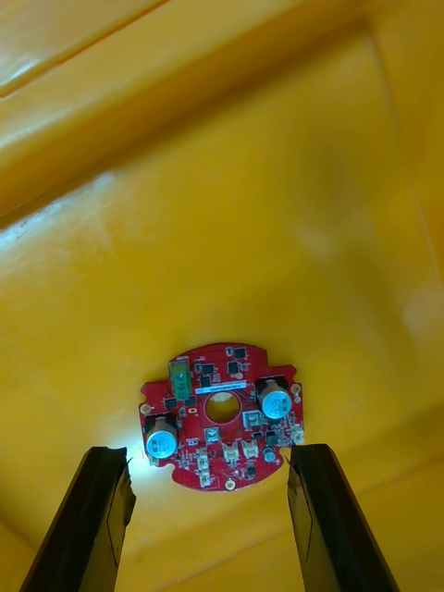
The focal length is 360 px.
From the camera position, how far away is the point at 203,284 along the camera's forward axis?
0.606 ft

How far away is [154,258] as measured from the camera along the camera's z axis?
0.583ft

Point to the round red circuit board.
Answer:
(223, 430)

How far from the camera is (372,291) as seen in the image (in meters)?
0.20

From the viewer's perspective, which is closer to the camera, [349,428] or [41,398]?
[41,398]

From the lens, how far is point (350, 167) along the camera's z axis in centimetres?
17.3

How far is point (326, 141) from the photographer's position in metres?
0.17

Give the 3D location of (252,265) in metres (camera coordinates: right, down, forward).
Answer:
(0.020, -0.011, 0.184)

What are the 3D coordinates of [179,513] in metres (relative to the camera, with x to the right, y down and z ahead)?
(-0.022, 0.149, 0.236)

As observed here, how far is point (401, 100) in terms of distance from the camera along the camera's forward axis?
16.1 cm

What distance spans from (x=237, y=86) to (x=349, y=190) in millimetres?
72

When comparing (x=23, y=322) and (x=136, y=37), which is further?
(x=23, y=322)

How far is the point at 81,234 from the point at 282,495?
0.21 metres

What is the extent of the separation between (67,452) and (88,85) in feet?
0.64

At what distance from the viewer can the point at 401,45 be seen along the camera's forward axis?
0.15 metres

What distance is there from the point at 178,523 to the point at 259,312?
158mm

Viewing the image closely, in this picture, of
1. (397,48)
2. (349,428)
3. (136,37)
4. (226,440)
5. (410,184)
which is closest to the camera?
(136,37)

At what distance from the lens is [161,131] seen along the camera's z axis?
0.16 m
